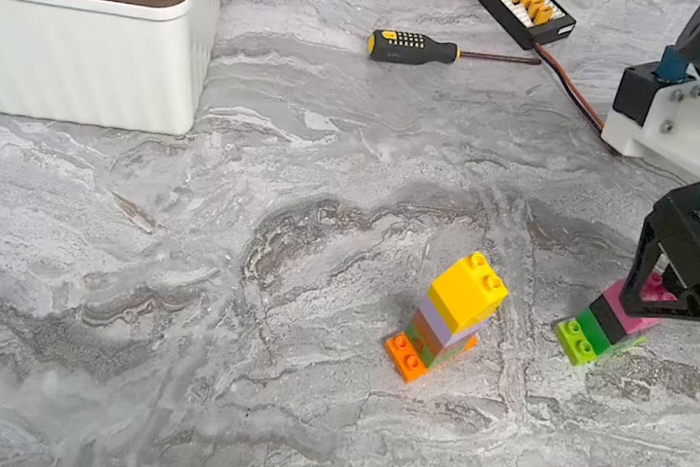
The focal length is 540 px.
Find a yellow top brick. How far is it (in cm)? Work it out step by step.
Pixel: (468, 291)
Edge pixels: (438, 312), (496, 274)
Size in pixels = √((496 − 438)² + (312 − 274)²) = 69 px
True size ≈ 4.0 cm
Depth = focal length × true size / size in pixels = 540 × 4.0 / 69 = 31.3 cm
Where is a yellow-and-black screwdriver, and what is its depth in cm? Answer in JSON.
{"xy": [393, 46], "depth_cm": 54.0}
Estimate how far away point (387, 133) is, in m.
0.506
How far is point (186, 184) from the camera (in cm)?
45.6
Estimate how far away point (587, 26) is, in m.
0.620
